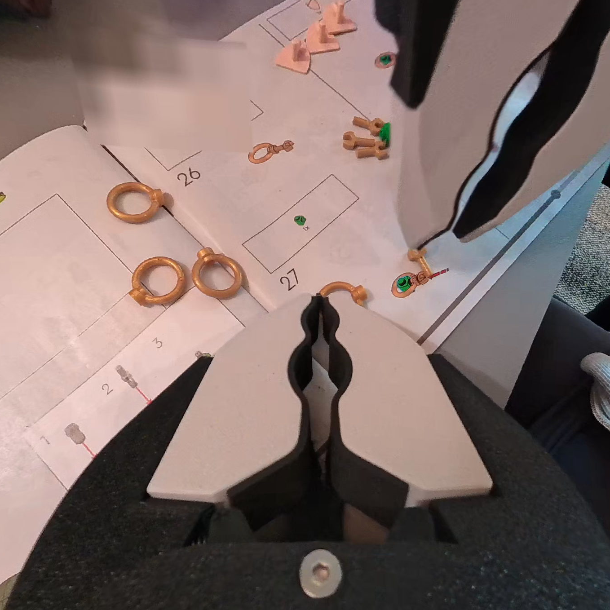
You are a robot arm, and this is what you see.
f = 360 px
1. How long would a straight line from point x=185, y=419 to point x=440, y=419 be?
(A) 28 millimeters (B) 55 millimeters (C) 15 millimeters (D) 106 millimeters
B
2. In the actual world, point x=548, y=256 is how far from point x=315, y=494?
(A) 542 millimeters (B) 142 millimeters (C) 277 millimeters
B
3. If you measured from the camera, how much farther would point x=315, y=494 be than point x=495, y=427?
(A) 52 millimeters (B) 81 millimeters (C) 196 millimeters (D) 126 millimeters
A
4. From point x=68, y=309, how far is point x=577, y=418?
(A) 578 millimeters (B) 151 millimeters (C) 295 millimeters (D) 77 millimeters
C
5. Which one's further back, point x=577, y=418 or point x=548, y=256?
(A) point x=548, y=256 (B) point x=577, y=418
B
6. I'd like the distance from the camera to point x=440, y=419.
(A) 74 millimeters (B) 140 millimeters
A
